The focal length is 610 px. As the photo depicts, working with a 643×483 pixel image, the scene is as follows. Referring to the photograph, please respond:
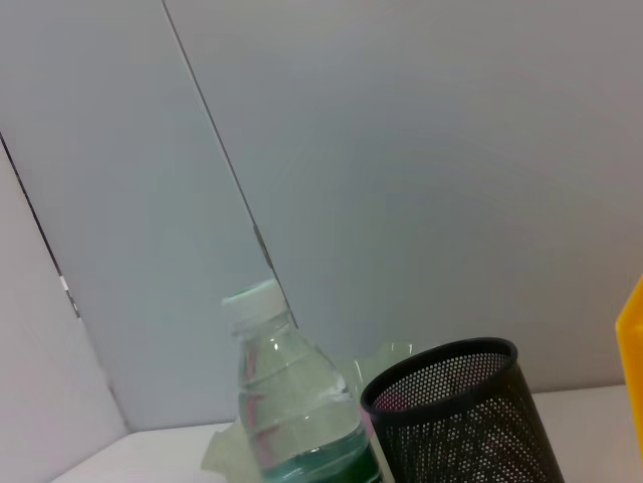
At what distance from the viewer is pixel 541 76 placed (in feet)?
1.384

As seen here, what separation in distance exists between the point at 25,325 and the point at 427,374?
664 mm

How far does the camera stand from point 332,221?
0.562 meters

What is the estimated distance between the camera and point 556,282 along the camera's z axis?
459 mm

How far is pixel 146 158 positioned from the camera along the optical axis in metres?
0.687

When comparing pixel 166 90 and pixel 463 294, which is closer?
pixel 463 294

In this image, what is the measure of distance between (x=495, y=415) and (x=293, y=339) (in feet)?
0.337

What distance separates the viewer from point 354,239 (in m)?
0.554

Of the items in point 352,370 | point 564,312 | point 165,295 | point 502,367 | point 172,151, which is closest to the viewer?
point 502,367

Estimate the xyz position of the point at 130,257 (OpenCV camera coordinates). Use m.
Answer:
(-0.247, 0.018, 0.761)

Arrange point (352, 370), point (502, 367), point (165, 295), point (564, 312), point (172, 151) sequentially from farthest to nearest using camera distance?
point (165, 295) → point (172, 151) → point (352, 370) → point (564, 312) → point (502, 367)

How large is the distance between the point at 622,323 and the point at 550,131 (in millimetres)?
229

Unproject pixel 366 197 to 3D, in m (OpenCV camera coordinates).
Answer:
(0.033, -0.040, 0.532)

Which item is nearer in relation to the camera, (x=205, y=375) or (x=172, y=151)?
(x=172, y=151)

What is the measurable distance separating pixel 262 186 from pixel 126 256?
10.30 inches

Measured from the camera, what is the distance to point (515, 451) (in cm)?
27.9

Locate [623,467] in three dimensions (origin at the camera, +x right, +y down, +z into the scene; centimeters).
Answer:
(17.0, 12.9, 35.3)

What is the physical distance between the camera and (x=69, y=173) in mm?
782

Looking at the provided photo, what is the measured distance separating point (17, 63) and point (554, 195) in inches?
26.71

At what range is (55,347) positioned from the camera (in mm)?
843

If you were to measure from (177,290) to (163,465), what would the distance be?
0.196 meters

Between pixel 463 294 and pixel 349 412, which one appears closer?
pixel 349 412

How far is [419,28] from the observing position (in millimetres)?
461
